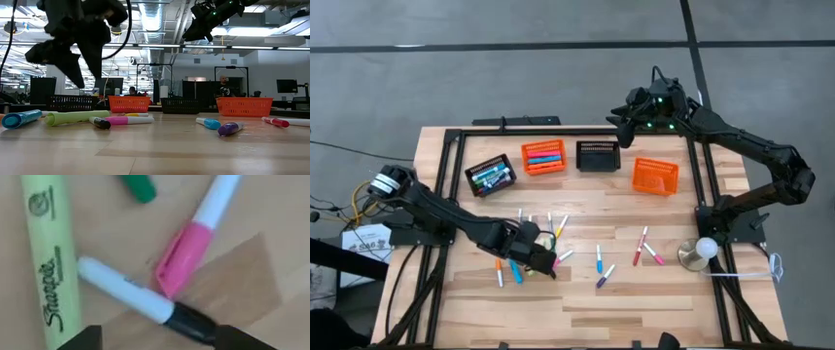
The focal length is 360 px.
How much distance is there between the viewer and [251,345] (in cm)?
9.0

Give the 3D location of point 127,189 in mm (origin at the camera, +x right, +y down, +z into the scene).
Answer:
(-13, -33, 164)

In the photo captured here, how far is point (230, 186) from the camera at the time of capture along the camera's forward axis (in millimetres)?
177

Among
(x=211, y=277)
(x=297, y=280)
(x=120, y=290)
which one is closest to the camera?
(x=120, y=290)

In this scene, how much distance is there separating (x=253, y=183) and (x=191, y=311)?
0.246 feet

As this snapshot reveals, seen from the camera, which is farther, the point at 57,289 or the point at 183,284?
the point at 183,284

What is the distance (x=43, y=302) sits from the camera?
0.142 m

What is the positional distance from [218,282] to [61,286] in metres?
0.087

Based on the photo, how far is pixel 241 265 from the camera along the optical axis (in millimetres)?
197

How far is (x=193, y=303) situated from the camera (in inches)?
7.38

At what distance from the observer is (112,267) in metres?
0.165

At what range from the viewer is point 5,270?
14.6 cm

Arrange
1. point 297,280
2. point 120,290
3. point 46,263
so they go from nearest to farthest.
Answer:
point 46,263
point 120,290
point 297,280

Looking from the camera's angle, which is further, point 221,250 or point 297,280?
point 297,280

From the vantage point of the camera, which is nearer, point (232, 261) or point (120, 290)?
point (120, 290)

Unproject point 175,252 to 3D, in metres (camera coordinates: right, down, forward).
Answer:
(0.009, -0.005, 0.173)

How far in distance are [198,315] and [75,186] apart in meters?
0.086

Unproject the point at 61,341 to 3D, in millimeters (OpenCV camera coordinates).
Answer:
(-39, 33, 145)

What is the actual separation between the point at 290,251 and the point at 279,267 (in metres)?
0.012

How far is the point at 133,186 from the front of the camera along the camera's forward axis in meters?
0.158

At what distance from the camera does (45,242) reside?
13.7cm

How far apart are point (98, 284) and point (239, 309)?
0.280 ft

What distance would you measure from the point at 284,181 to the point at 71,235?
12.3 centimetres
